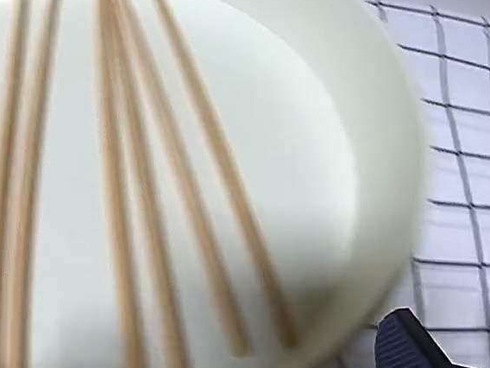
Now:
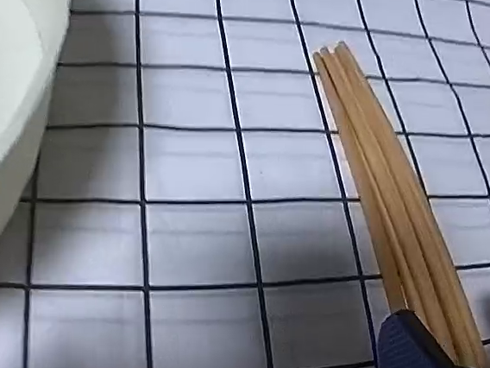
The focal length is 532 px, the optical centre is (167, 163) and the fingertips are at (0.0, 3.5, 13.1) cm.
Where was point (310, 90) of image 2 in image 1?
out of view
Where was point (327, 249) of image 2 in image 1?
out of view
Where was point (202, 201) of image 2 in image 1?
[450, 262]
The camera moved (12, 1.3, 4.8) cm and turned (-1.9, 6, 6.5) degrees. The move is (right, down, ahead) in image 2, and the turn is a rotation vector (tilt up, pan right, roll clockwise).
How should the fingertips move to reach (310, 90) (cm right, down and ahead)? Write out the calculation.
Match in image 1: out of view, so can't triangulate
Estimated depth: about 27.4 cm
Right of the camera: about 7.6 cm
Down from the camera: about -3.9 cm
From the fingertips = (right, down, depth) - fingertips = (7.6, -3.9, 27.4) - (0.0, 3.5, 13.1) = (7.6, -7.4, 14.3) cm
Between the fingers? no
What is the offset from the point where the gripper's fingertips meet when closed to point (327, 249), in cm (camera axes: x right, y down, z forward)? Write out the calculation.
Match in image 1: out of view, so can't triangulate
Estimated depth: about 22.6 cm
Right of the camera: about 7.1 cm
Down from the camera: about 3.8 cm
From the fingertips = (right, down, depth) - fingertips = (7.1, 3.8, 22.6) - (0.0, 3.5, 13.1) = (7.1, 0.3, 9.5) cm
Between the fingers? no
